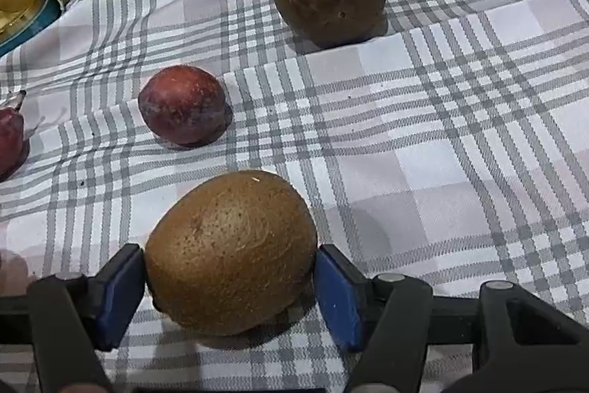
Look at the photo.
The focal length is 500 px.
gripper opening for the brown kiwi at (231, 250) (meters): 0.05
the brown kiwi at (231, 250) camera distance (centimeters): 13
